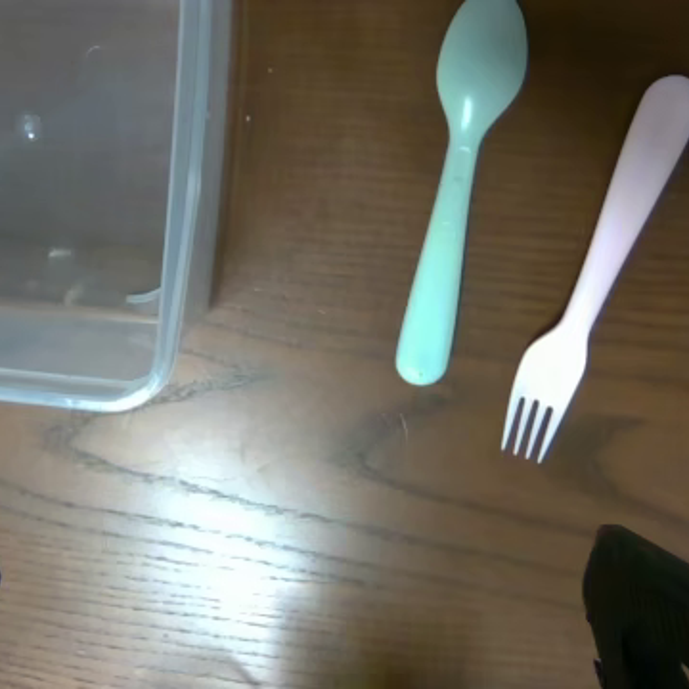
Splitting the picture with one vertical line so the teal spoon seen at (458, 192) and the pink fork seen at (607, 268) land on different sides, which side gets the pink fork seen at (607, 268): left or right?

right

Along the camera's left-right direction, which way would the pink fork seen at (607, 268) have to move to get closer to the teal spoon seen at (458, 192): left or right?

left

